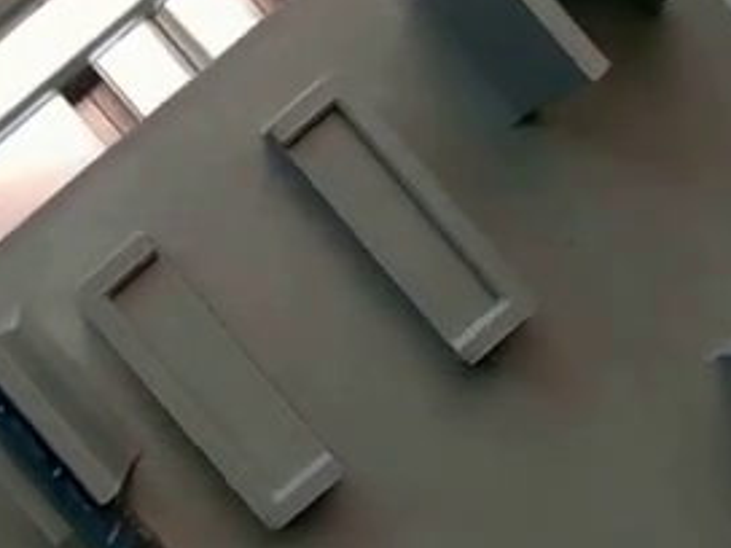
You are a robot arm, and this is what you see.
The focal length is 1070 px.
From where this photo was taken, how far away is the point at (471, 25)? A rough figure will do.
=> 20 centimetres
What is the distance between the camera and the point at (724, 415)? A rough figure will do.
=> 22 centimetres
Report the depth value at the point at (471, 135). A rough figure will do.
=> 21 centimetres
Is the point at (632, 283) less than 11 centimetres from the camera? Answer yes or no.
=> no
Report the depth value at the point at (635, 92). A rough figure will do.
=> 22 centimetres
